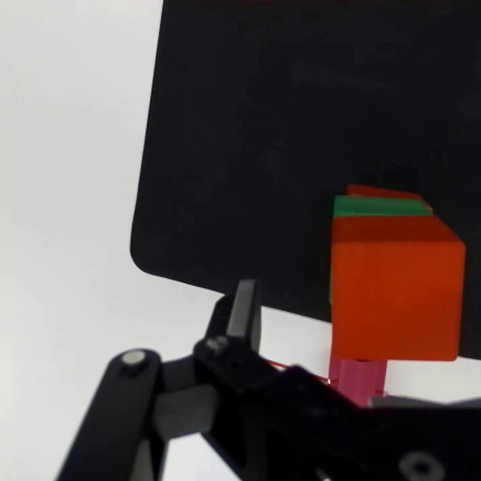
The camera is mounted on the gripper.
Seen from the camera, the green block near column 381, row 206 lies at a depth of 24.1 centimetres.
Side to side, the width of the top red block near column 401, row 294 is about 4.9 centimetres.
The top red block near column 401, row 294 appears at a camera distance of 17.7 centimetres.
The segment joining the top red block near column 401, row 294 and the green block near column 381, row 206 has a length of 7.6 centimetres.
